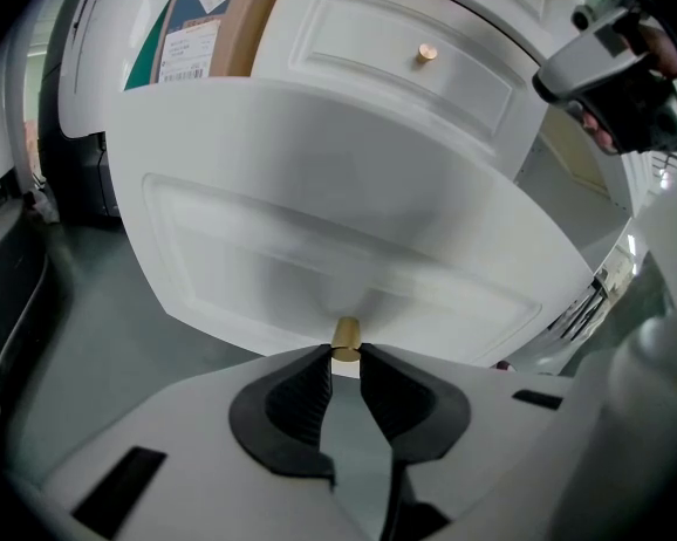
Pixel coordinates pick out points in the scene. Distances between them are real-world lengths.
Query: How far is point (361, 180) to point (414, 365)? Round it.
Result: ~9 cm
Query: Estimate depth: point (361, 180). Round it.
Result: ~8 cm
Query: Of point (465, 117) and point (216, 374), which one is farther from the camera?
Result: point (465, 117)
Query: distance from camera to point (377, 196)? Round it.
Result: ~8 cm
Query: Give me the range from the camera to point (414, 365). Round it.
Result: ~8 cm
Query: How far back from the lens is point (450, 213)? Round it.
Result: ~8 cm
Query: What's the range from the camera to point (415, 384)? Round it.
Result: ~7 cm
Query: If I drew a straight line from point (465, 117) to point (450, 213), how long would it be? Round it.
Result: ~19 cm
